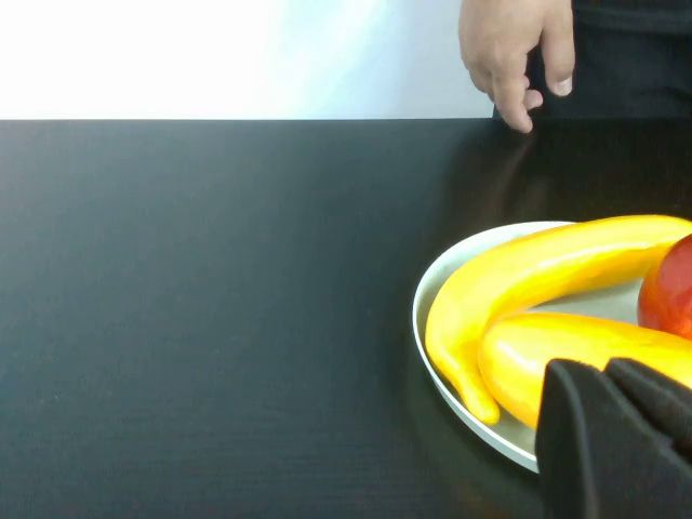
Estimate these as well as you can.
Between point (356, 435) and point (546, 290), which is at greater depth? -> Point (546, 290) is farther.
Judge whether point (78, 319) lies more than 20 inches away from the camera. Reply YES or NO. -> NO
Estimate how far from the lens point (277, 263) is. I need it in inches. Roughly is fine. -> I'd estimate 16 inches.
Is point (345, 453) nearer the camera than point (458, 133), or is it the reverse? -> That would be point (345, 453).
